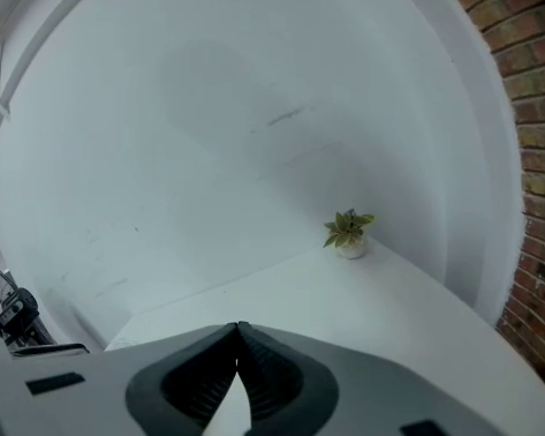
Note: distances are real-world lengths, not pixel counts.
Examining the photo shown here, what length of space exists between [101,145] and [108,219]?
0.21 m

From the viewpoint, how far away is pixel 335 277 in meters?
0.29

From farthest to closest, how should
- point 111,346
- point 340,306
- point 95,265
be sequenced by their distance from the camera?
point 95,265 → point 111,346 → point 340,306

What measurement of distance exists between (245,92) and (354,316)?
1.480 ft

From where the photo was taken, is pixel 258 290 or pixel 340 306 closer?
pixel 340 306

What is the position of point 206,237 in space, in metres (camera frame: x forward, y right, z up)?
(0.400, -0.159, -0.045)

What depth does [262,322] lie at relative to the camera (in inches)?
10.25

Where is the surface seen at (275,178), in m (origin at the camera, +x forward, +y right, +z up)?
(0.382, 0.008, 0.087)

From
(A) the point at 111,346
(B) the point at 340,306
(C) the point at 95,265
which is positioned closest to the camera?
(B) the point at 340,306

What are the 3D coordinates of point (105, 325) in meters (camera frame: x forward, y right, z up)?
(0.449, -0.702, -0.458)

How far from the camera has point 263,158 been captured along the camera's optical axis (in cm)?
37.1

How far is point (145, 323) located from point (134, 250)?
22.2 centimetres

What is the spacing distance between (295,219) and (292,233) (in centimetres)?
3.4

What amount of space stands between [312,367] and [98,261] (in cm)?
67.7

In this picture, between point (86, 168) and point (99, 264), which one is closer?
point (86, 168)

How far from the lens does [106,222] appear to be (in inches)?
14.42

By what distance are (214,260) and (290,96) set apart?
1.382 feet

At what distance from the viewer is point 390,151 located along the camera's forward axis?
0.38 metres

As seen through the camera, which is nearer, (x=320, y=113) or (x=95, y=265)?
(x=320, y=113)

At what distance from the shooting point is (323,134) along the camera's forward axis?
0.37 metres

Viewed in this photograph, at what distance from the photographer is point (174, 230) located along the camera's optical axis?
0.39 m

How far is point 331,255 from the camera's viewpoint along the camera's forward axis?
361 mm

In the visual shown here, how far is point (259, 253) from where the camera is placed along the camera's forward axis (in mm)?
417
